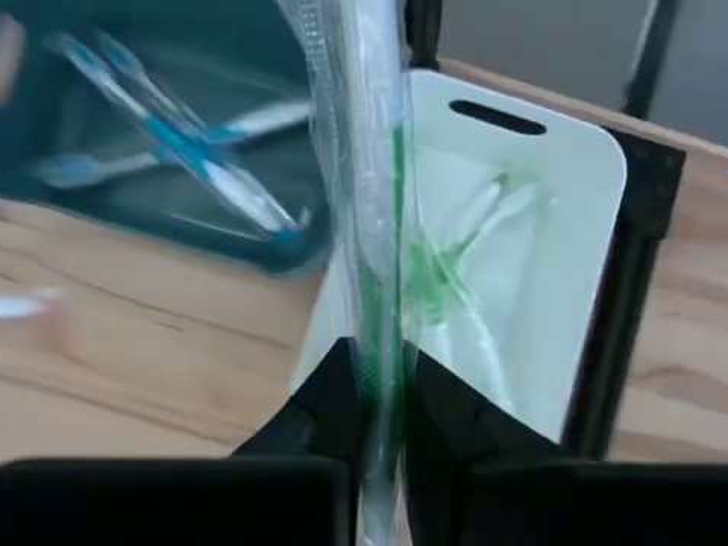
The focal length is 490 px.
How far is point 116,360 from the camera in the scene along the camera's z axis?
307 millimetres

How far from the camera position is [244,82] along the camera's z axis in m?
0.32

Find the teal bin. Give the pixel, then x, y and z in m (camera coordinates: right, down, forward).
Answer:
(132,137), at (-0.143, -0.084, 0.294)

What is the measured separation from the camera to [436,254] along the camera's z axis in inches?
12.87

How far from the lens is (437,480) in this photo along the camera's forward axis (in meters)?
0.07

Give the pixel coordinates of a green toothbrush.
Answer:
[369, 228]

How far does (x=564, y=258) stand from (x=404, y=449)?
0.23 metres

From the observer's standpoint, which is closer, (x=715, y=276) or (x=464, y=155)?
(x=464, y=155)

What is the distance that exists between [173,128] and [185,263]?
8.6cm

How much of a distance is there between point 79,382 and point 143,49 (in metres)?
0.22

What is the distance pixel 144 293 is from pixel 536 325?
243mm

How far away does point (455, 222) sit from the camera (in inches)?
13.10

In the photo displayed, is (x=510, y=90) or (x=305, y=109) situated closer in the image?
(x=305, y=109)

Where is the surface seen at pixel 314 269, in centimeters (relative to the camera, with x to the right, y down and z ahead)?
(-3.3, -0.2, 32.7)

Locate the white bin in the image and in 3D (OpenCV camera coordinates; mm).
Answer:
(557, 228), at (117, -27, 306)

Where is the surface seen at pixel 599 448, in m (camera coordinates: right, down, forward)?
(0.150, 0.112, 0.323)

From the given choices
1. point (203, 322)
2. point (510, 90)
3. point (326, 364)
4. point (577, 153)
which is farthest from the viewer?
point (510, 90)

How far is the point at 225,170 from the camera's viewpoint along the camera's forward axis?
0.963ft

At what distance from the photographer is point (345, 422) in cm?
6.7

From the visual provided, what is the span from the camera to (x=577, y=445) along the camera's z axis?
321 millimetres
